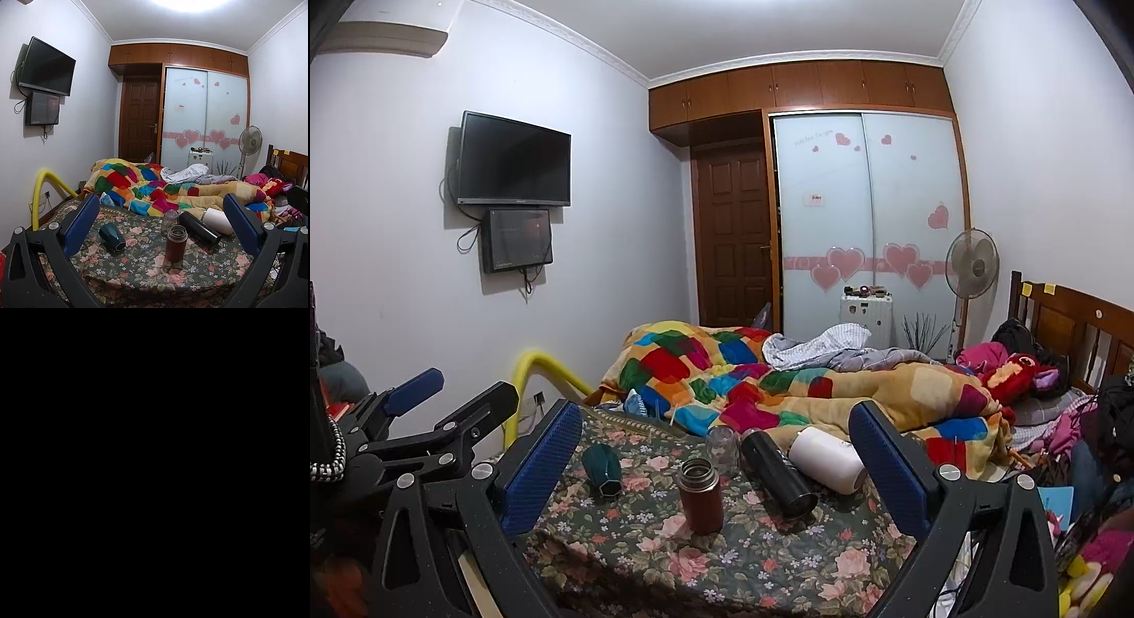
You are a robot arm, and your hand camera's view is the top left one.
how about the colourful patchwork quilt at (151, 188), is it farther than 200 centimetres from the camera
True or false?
false
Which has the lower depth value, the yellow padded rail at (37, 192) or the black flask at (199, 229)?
the black flask
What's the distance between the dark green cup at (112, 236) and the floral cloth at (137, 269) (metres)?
about 0.134 metres
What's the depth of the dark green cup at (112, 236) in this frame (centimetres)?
about 41.5 centimetres
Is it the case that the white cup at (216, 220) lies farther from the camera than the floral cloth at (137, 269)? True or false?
true
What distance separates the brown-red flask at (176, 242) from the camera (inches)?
about 13.9 inches
